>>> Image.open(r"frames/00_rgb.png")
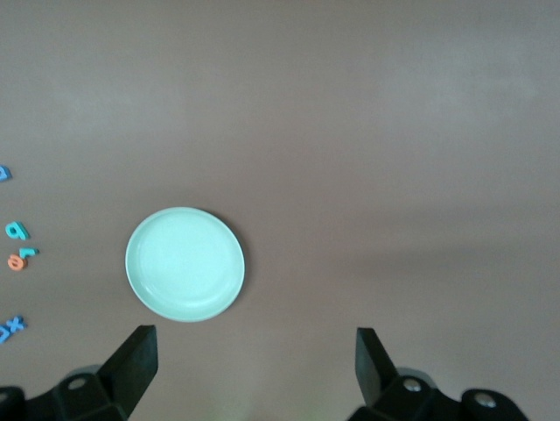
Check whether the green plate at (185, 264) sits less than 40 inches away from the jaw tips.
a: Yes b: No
a
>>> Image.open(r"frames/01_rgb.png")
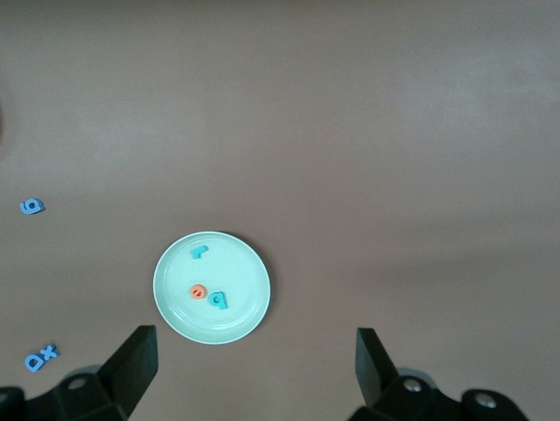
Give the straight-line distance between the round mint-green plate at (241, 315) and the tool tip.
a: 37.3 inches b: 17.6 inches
b
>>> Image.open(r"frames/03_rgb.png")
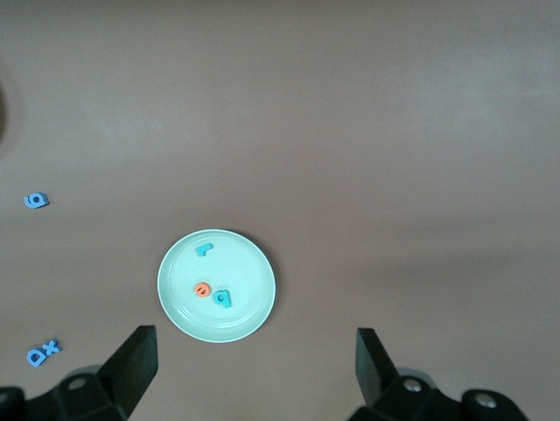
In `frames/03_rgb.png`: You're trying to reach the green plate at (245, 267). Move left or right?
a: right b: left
b
